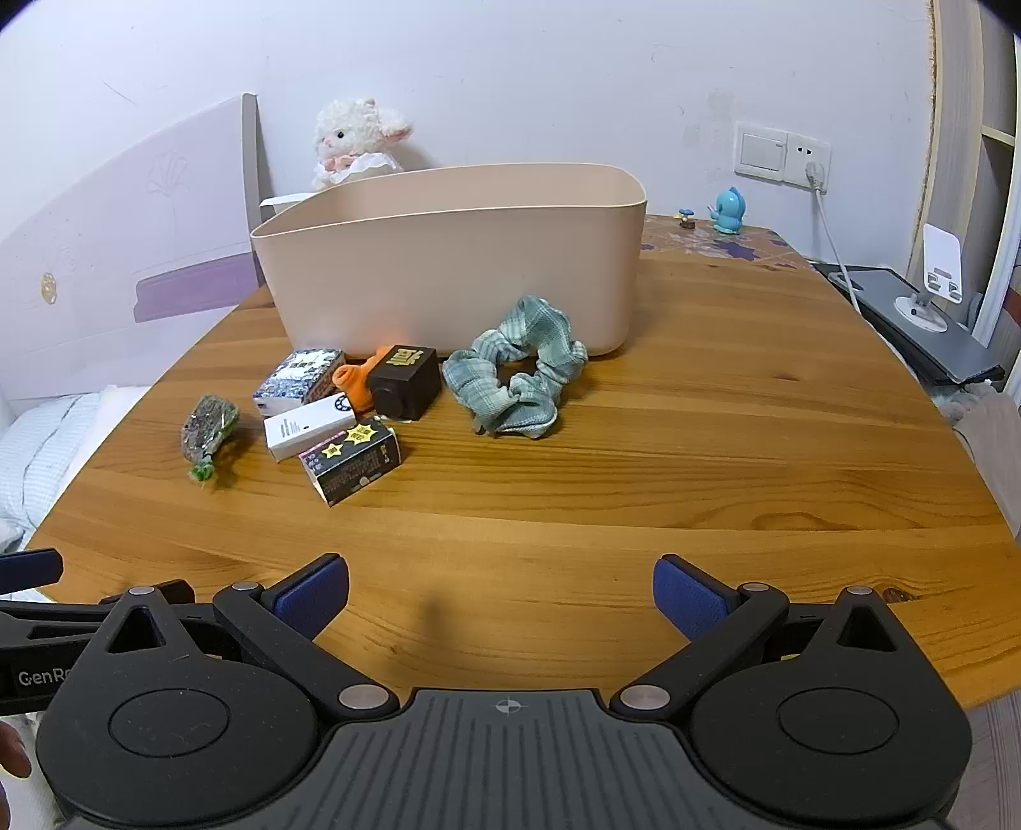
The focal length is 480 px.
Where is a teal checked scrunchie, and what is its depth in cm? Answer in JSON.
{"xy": [522, 407], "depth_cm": 27.6}
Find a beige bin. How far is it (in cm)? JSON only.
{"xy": [423, 257], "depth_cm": 28.8}
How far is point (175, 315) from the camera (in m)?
0.751
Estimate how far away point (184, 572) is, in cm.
21.7
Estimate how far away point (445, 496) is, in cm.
25.4
